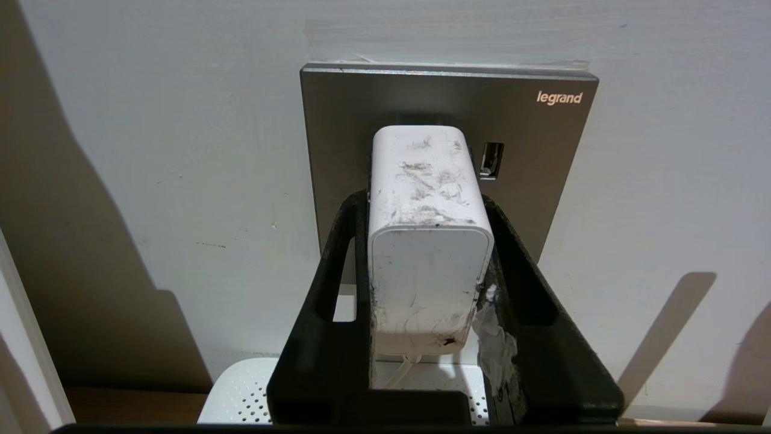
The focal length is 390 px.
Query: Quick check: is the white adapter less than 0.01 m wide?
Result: Nope.
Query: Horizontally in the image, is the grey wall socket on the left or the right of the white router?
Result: right
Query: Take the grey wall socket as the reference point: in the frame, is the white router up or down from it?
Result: down
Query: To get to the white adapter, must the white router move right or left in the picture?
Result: right
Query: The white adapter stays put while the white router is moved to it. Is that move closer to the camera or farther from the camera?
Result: closer
